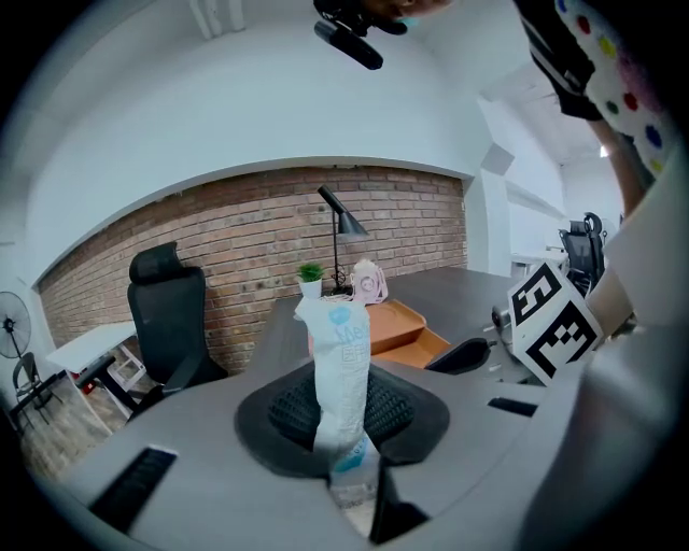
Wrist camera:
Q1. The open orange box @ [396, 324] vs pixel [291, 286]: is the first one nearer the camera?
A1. Yes

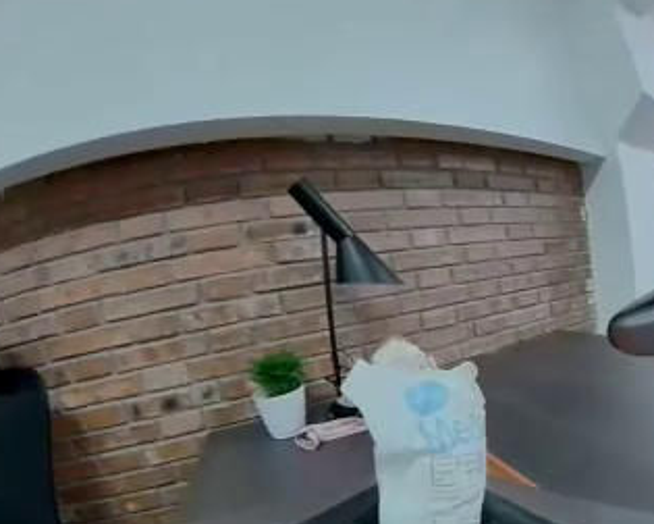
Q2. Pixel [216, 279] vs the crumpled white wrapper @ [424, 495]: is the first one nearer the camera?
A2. No

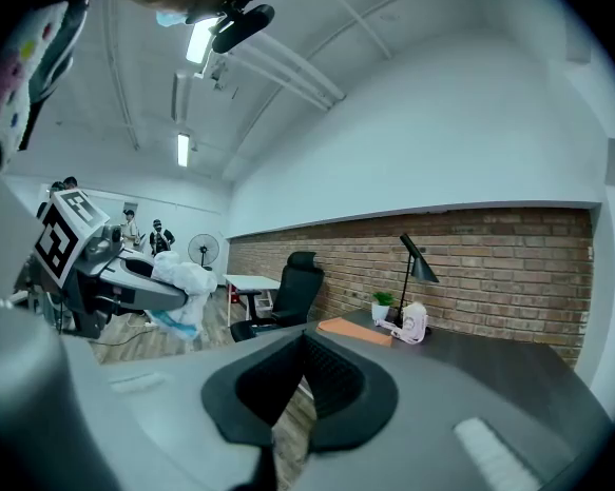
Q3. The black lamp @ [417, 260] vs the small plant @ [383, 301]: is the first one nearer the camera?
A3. Yes

